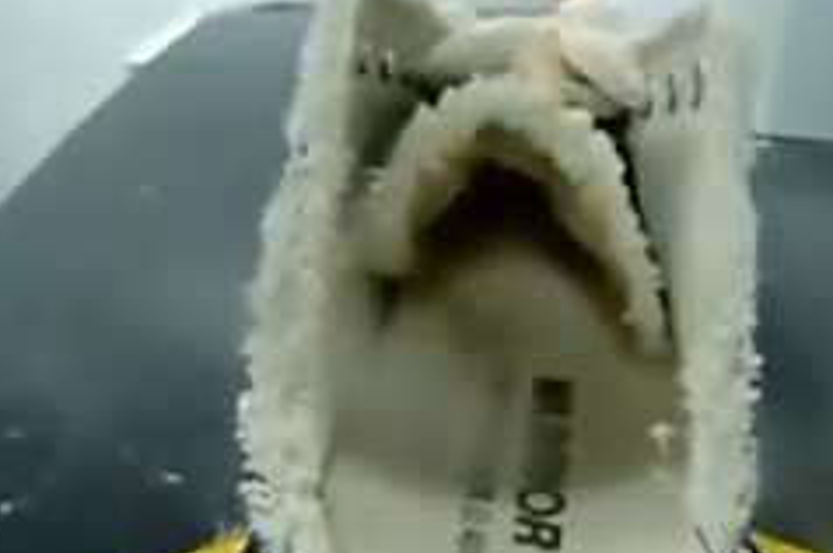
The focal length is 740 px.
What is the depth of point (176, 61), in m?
0.492
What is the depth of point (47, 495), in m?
0.142
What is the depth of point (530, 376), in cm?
15.0
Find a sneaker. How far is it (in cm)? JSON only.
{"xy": [498, 341], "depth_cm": 15.5}
